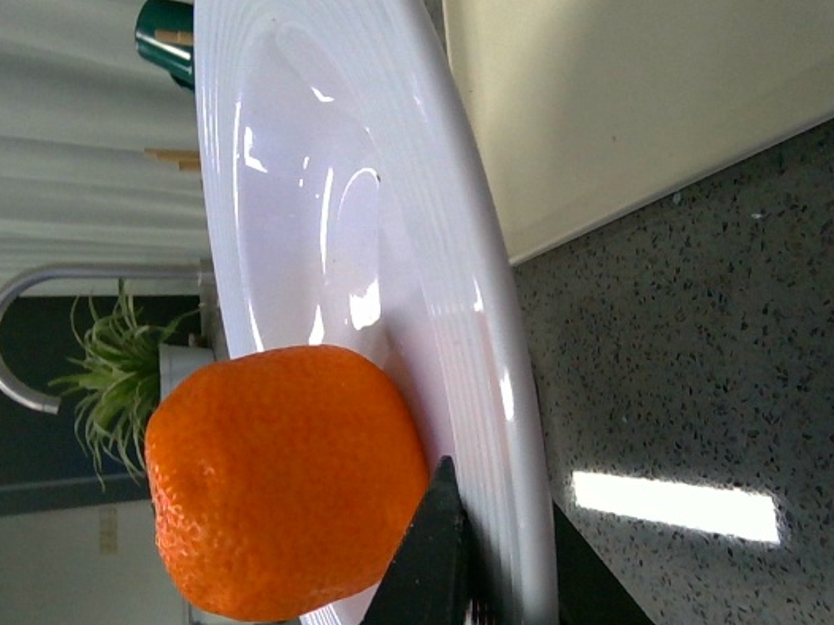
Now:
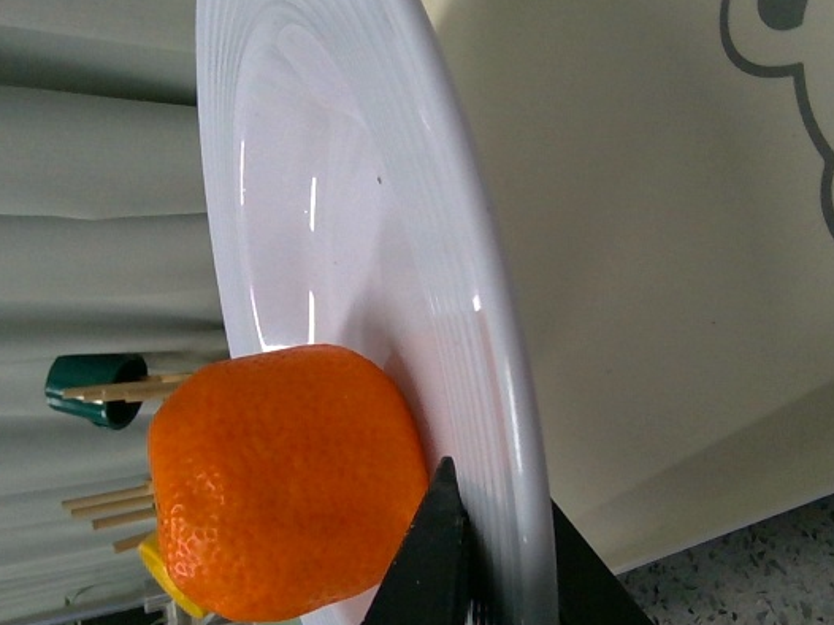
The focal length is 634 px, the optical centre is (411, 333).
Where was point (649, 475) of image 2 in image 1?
[777, 56]
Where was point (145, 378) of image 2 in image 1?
hidden
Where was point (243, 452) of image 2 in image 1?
moved
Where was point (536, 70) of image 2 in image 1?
out of view
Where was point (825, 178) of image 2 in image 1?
out of view
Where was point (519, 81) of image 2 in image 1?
out of view
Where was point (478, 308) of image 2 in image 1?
moved
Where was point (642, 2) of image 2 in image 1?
out of view
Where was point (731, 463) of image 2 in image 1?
out of view
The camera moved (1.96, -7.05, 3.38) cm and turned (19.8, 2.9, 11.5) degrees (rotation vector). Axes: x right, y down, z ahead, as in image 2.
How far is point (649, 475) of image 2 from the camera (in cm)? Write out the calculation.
In image 1: (777, 56)
Lens distortion: small
Corrected for the turn = (777, 56) rotated by (-19.8, -2.9, -11.5) degrees = (669, 238)
Disparity in y = 238 - 475 = -237 px
Pixels from centre = 238 - 333 = -95 px
Depth = (focal length × move down - pixels from centre × move ahead) / disparity = (634 × (-7.05) - (-95) × 3.38) / (-237) = (-4469.7 - (-321.1)) / (-237) = -4148.6 / (-237) = 17.5 cm
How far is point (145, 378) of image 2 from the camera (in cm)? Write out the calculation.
In image 1: hidden, so can't triangulate
Estimated depth ≈ 60.6 cm
